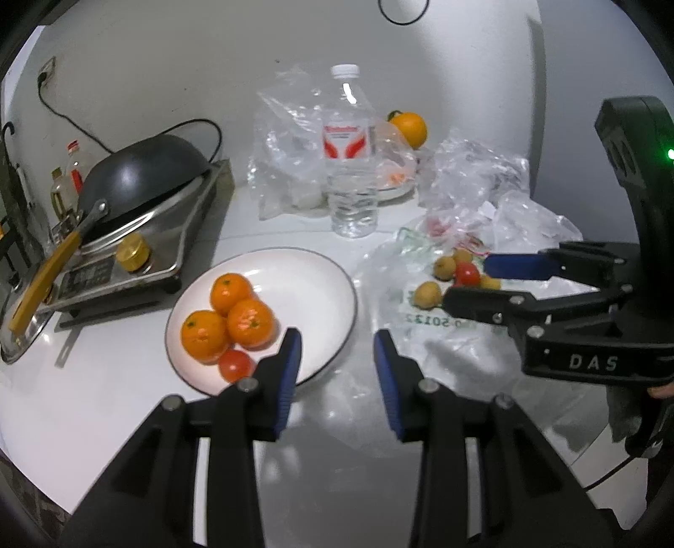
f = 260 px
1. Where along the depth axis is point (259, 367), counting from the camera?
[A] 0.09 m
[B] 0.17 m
[A]
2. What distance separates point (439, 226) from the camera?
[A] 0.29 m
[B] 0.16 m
[A]
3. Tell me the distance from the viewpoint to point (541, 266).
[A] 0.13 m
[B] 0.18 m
[A]
